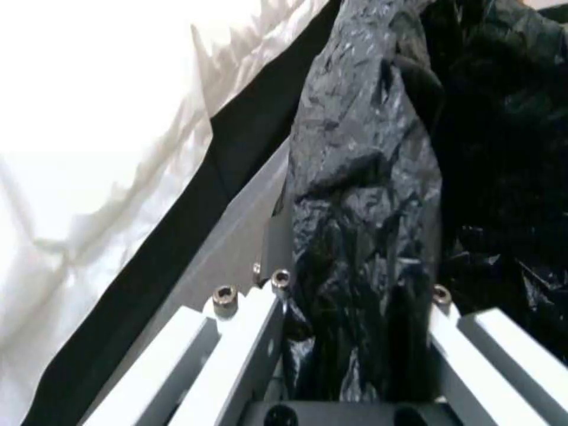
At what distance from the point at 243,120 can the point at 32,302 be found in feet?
1.209

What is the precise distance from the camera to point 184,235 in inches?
17.60

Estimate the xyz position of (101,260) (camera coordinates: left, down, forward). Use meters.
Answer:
(0.191, 0.038, 0.300)

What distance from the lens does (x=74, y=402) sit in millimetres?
323

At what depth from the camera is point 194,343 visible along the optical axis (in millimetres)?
78

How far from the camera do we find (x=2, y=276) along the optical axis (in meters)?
0.215

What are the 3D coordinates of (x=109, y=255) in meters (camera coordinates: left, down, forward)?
(0.187, 0.036, 0.307)

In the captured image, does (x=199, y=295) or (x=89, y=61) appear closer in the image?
(x=89, y=61)

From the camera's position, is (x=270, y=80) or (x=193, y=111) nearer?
(x=193, y=111)

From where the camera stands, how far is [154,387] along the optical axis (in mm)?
65

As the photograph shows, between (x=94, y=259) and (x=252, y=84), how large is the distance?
1.164 feet

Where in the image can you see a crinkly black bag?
(367, 194)

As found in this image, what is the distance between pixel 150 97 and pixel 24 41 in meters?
0.104

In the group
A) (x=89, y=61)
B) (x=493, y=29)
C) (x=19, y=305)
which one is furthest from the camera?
(x=89, y=61)

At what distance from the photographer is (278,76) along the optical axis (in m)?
0.596

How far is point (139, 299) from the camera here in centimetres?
38.9

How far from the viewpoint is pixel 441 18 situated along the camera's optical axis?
0.143 m

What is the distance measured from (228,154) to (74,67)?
27.5cm
